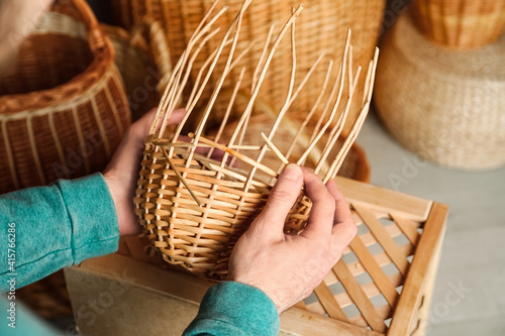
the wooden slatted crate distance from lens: 1.007 meters
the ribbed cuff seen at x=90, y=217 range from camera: 0.974 meters
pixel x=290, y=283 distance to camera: 0.877 meters
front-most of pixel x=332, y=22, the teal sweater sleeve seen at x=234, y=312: the teal sweater sleeve seen at x=234, y=312
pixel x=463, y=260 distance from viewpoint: 1.502 meters
